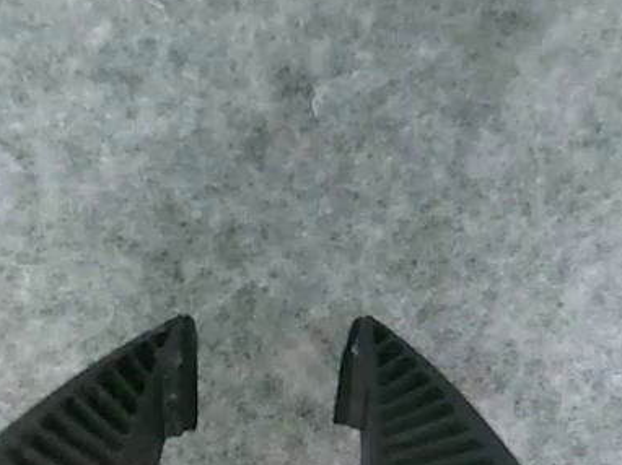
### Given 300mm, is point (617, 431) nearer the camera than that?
yep

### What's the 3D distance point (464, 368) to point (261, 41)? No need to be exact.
70mm

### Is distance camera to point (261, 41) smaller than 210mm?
yep

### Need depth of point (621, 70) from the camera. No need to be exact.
132mm

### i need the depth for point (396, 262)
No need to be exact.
133mm

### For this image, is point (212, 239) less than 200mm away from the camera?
yep

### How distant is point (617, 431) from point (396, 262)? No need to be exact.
56mm

